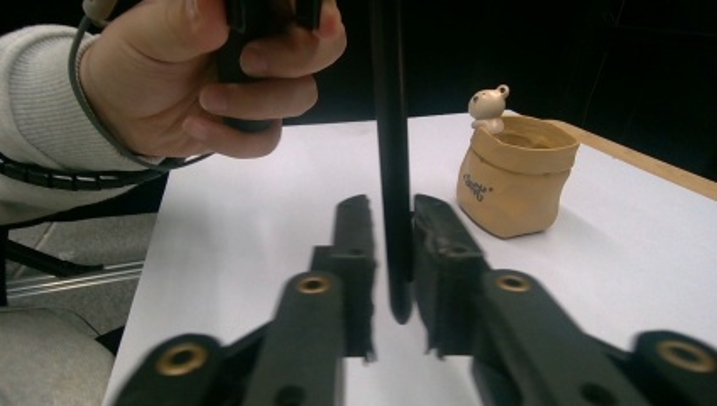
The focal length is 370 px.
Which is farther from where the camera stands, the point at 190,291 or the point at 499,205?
the point at 499,205

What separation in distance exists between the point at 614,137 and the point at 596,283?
1297 mm

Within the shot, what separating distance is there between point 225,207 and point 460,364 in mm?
227

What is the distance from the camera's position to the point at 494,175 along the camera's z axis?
0.271 meters

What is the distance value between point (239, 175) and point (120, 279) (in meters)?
1.178

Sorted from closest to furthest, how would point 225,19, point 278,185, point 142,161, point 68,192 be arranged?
1. point 225,19
2. point 142,161
3. point 68,192
4. point 278,185

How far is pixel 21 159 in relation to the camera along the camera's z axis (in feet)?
0.720

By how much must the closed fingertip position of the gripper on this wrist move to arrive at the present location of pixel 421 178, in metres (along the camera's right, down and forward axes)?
(0.057, -0.032, 0.264)

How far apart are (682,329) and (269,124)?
10.34 inches

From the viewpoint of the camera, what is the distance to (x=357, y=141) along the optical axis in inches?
18.19

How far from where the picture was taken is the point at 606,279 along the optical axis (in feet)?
0.819

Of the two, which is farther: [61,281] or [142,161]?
[61,281]

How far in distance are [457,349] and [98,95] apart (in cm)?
20.2

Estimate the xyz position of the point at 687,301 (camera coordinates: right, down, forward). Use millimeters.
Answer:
(211, 63, 234)

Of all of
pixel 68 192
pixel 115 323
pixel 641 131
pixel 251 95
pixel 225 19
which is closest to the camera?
pixel 225 19

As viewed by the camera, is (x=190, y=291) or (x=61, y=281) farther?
(x=61, y=281)

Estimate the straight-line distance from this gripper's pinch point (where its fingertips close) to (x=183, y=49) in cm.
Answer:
10.5

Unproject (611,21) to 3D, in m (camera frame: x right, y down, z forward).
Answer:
(0.809, -0.581, 1.164)

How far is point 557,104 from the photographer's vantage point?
1.312 meters

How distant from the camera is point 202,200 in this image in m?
0.329

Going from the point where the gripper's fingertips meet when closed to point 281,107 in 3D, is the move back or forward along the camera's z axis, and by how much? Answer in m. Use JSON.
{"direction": "forward", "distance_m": 0.057}

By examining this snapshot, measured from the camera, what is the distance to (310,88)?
6.84 inches

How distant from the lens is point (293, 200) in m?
0.333

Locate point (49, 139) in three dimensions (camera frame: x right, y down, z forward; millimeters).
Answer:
(-174, -36, 206)

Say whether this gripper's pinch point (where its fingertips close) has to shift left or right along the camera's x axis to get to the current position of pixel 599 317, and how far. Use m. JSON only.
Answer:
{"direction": "right", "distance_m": 0.138}

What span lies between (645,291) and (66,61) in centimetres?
36.9

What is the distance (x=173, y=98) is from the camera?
0.584 ft
